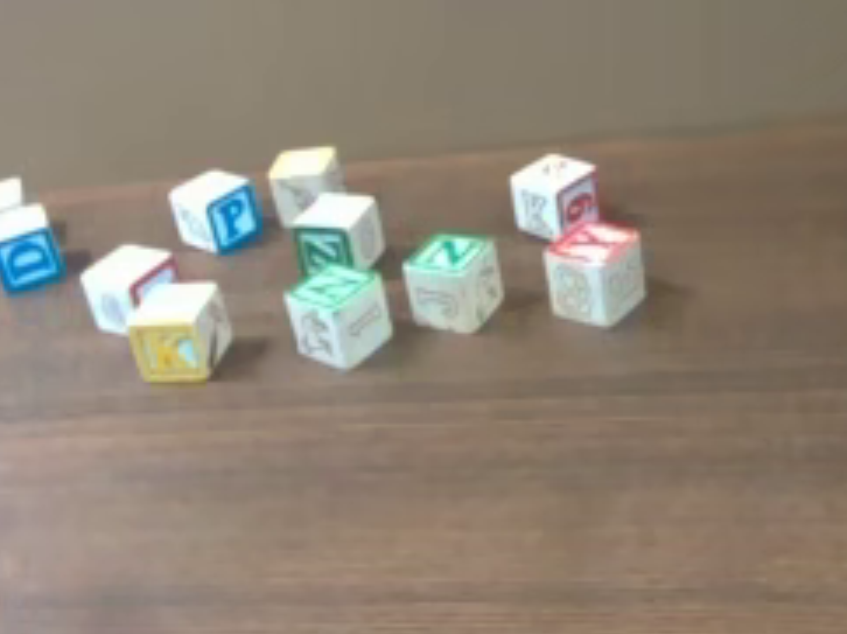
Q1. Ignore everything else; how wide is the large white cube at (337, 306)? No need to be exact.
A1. 4 centimeters.

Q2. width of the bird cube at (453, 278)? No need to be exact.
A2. 4 centimeters.

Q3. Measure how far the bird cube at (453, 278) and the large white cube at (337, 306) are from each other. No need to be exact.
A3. 5 centimeters.

